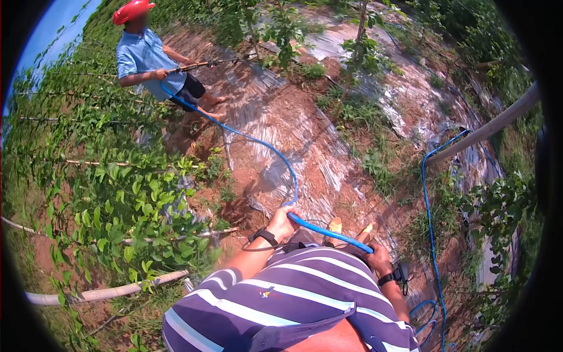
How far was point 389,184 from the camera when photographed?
46.71 inches

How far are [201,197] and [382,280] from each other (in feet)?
5.097

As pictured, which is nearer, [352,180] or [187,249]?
[187,249]

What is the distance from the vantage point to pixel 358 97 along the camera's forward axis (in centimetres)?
152.1

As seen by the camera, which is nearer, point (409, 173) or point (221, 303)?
point (221, 303)

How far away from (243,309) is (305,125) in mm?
1538

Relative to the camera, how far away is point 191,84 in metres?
1.361

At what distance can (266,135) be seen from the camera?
1.605m

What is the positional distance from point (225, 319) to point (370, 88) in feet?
6.277

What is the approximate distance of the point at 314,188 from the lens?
137.5cm

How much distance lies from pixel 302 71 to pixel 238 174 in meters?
1.255

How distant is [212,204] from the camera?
1.547 metres

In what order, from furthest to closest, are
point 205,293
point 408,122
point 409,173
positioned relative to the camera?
point 408,122 → point 409,173 → point 205,293

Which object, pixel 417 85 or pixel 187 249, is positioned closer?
pixel 187 249

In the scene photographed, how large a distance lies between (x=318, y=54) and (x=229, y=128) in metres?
1.333

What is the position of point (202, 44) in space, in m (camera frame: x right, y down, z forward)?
(-1.244, -2.173, 2.416)

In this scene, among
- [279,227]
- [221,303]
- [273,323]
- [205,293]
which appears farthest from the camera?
[279,227]

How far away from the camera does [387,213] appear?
46.58 inches

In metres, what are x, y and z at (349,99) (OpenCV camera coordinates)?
(0.698, -0.652, 1.496)

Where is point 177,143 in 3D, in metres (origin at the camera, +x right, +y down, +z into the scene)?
(-1.067, -0.282, 1.773)

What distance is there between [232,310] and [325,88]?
1.822m

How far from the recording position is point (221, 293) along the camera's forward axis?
219mm

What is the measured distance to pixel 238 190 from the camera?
152.5cm
